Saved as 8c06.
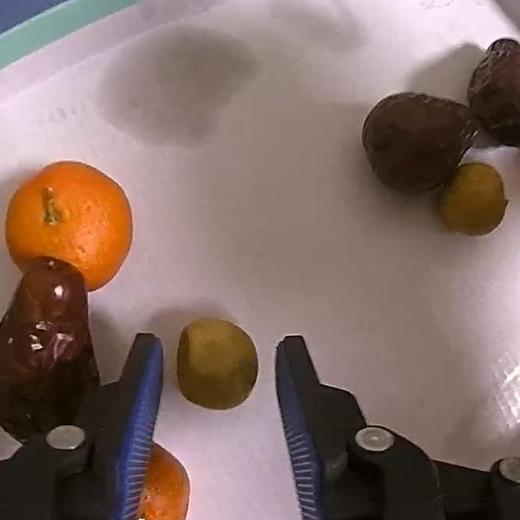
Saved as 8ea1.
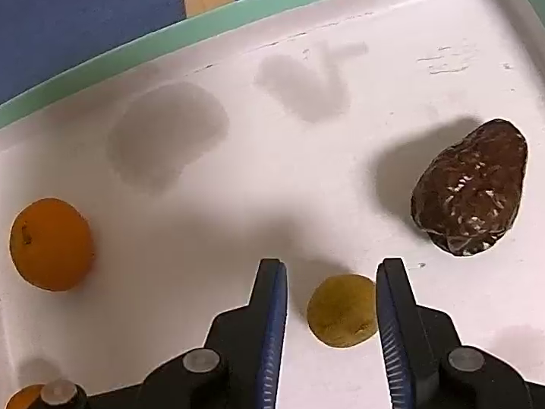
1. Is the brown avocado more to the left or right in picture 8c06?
Left.
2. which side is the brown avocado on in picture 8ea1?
Right.
